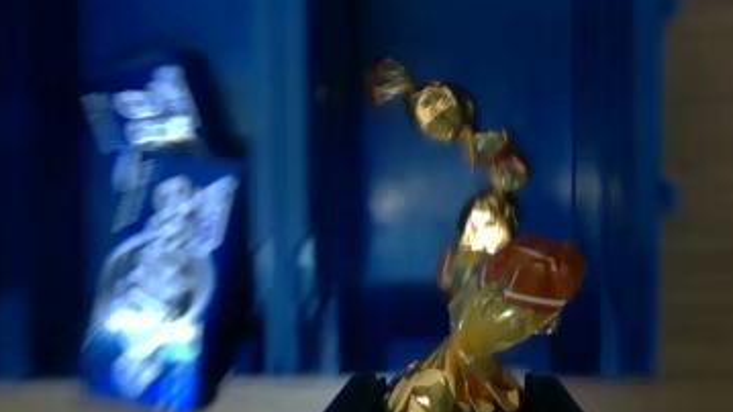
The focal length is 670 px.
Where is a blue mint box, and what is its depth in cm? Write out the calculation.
Location: (168, 319)
Edges: (151, 410), (196, 157)
Span in the image = sqrt((196 - 151)^2 + (410 - 157)^2) = 257 px
Real span: about 7.7 cm
Depth = focal length * real span / span in the image = 670 * 7.7 / 257 = 20.1 cm
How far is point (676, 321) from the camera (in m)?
0.26
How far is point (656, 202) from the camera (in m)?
0.17
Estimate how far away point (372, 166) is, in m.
0.25
